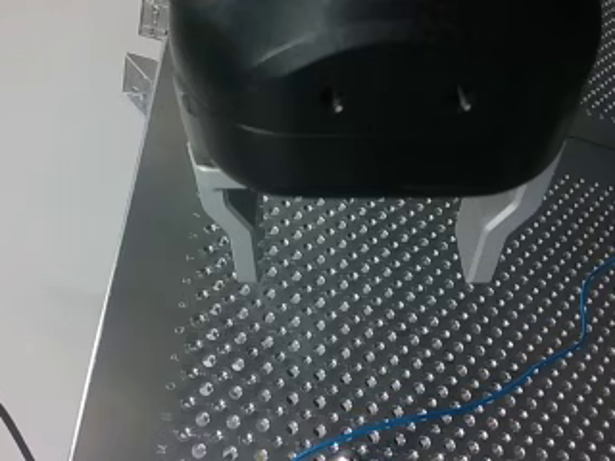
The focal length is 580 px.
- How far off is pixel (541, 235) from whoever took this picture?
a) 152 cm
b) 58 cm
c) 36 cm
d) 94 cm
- b
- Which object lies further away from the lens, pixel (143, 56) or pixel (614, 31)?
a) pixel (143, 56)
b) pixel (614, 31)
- b
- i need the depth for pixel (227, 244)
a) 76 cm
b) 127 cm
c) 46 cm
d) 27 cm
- c
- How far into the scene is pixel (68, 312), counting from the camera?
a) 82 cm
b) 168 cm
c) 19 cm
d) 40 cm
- d
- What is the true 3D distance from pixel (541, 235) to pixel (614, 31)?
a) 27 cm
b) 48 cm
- b
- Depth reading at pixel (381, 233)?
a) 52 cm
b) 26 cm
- a
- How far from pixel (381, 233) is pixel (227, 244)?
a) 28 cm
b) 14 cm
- b
